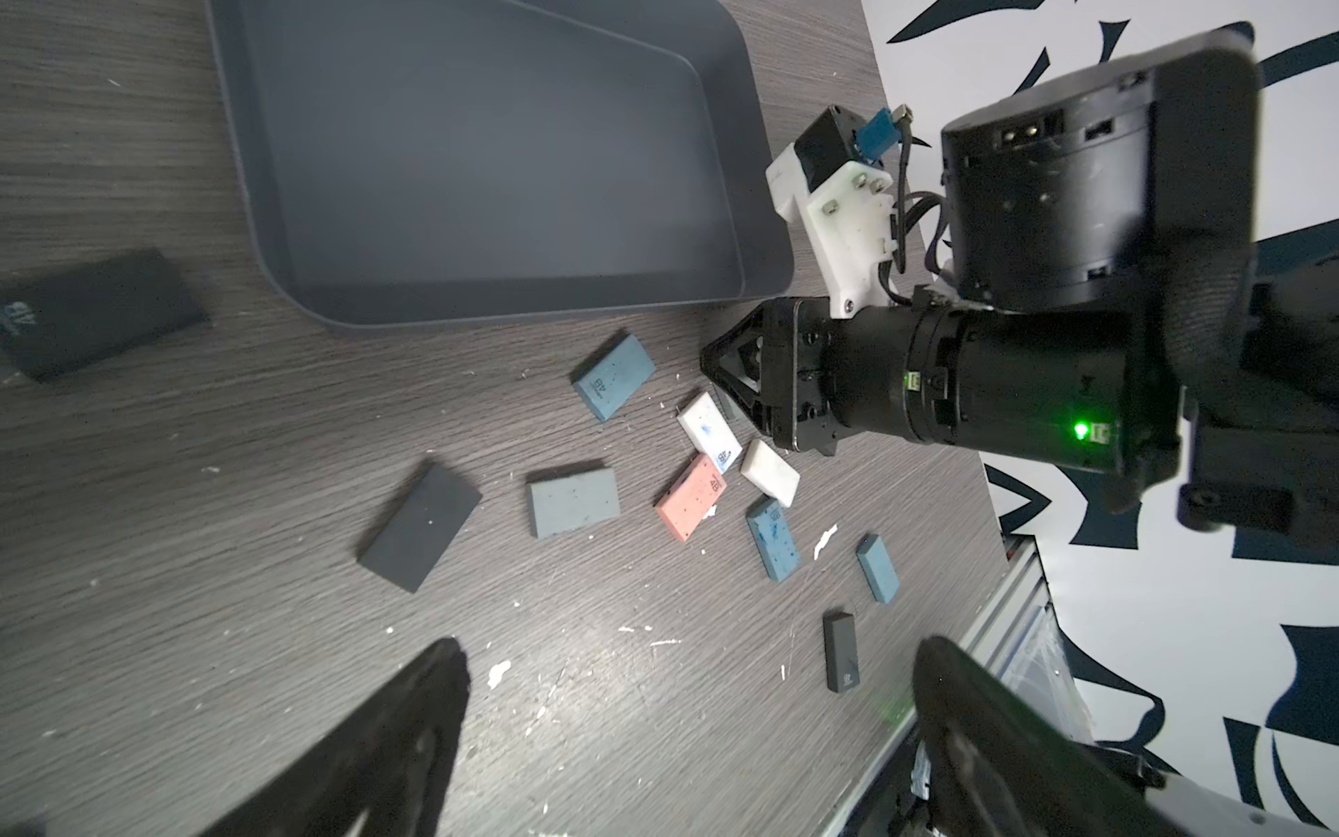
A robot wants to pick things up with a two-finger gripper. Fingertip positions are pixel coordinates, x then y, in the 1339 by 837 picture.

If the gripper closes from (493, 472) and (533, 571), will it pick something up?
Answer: No

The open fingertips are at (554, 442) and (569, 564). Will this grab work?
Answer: Yes

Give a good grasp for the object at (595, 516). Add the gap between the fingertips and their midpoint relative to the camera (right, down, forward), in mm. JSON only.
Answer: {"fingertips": [[565, 452], [578, 549]], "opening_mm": 47, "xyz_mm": [-57, 47, 241]}

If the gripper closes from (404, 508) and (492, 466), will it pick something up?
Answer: No

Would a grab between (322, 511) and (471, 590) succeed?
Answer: Yes

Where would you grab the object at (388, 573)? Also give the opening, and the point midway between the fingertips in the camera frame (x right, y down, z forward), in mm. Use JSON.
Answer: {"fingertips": [[371, 492], [470, 555]], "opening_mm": 48, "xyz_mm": [-111, 49, 200]}

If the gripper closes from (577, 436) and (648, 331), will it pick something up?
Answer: Yes

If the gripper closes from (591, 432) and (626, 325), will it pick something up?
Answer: Yes

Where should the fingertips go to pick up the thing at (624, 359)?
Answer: [[588, 341], [637, 413]]

